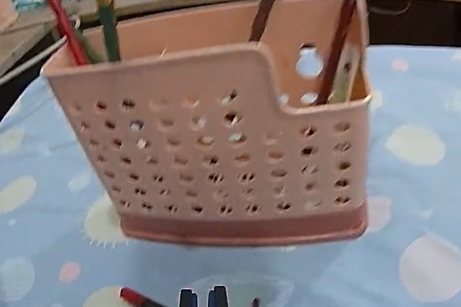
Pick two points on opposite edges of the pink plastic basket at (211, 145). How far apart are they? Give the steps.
True size ≈ 16.0 cm
Edge pixels: (200, 8), (223, 245)
Size in the image = sqrt((223 - 200)^2 + (245 - 8)^2) = 238 px
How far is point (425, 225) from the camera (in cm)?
25.8
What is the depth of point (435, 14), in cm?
59.8
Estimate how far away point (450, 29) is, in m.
0.61
